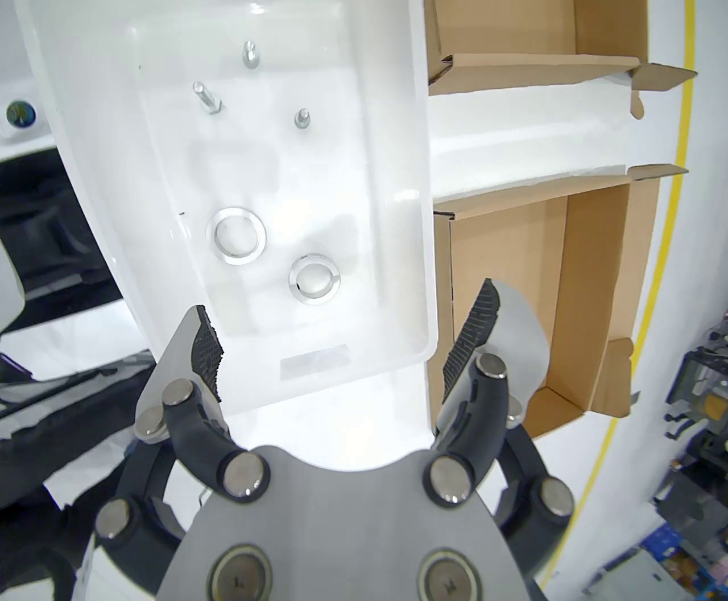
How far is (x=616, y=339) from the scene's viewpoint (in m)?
0.490

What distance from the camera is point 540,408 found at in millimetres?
389

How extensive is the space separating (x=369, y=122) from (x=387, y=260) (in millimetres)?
131

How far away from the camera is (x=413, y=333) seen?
0.834ft

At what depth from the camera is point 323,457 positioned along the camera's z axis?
1.206 ft

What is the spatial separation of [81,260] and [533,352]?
30.84 inches

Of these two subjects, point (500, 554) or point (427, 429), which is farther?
point (427, 429)

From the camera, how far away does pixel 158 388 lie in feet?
0.273

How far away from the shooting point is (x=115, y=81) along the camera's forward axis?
0.189 m

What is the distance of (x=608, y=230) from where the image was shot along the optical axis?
282 millimetres

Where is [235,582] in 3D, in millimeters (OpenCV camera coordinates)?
(-19, 49, 43)

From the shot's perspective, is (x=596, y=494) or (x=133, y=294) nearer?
(x=133, y=294)

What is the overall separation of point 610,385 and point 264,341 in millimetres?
530

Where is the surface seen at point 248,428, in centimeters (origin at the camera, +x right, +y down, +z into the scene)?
(-12.1, 16.3, 32.4)

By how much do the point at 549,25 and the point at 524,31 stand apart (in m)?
0.034

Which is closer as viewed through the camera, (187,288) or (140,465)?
(140,465)

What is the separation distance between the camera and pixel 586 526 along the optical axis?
2.558 m

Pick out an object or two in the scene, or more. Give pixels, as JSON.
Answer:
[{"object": "clear plastic tray", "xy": [386, 169]}]
